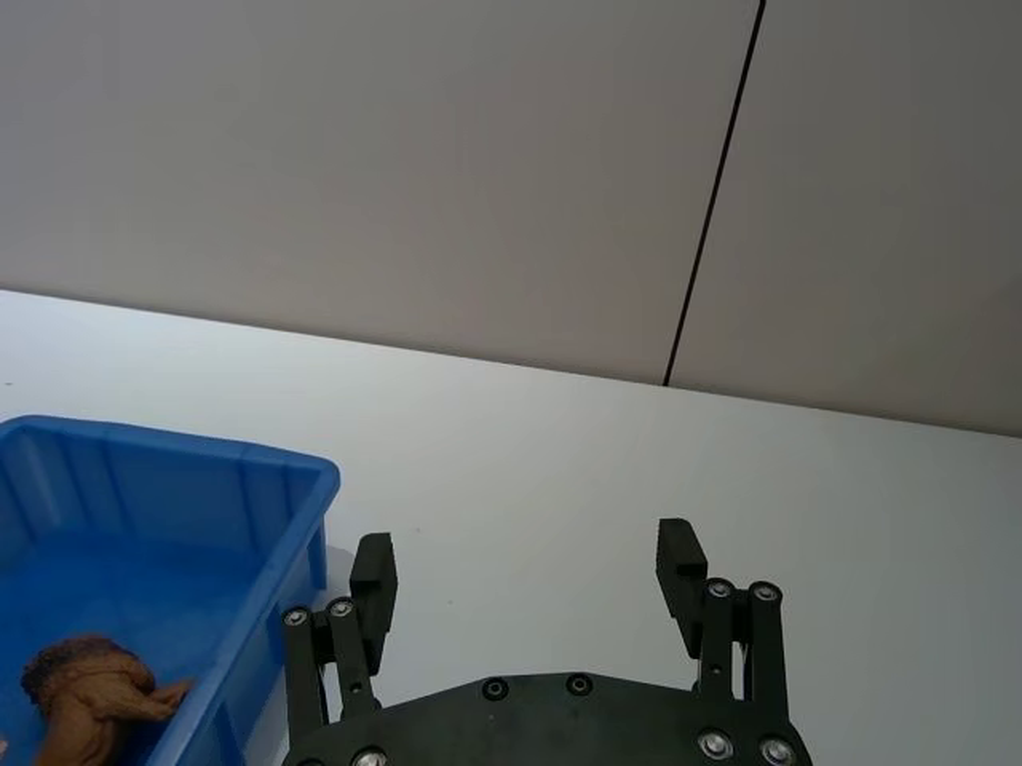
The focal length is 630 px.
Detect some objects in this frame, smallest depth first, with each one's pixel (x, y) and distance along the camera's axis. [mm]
1. brown toy figure: [88, 690], 242 mm
2. blue plastic bin: [187, 552], 346 mm

